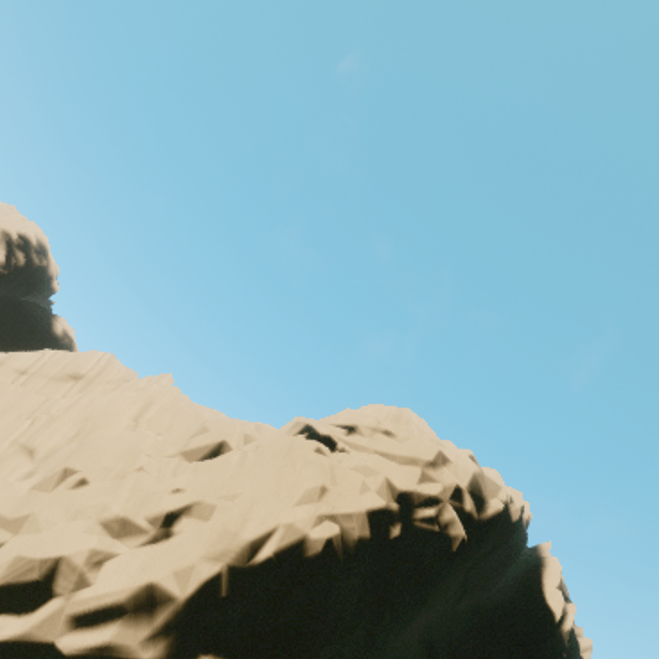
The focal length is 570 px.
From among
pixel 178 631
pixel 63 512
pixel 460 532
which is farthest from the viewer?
pixel 460 532

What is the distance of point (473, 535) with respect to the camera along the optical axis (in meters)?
18.4

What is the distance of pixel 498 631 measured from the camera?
19.5 metres

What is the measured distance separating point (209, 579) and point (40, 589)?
3.96 m

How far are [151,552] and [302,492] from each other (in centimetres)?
392

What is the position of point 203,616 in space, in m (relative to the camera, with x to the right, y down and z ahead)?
(-2.88, 6.49, 13.06)

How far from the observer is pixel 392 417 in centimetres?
2047

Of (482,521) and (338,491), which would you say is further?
(482,521)

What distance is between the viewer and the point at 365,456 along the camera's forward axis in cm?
1788

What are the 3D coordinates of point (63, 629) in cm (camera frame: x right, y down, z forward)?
(-592, 665, 1265)

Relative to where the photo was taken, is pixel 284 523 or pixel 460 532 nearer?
pixel 284 523

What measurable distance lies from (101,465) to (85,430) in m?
8.84

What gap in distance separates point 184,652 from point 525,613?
12404 millimetres

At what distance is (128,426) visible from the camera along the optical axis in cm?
2402

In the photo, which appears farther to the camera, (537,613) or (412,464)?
(537,613)

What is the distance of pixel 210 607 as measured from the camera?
13074 mm

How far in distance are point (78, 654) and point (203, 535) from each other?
349 centimetres

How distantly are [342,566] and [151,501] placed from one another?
504 centimetres

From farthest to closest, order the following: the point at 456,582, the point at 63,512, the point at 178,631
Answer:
the point at 456,582, the point at 63,512, the point at 178,631

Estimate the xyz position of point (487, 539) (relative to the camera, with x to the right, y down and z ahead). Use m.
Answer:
(5.05, 6.80, 19.19)

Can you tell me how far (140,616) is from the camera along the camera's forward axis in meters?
12.7

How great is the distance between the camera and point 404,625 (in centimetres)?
1658

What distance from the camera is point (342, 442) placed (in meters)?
18.3
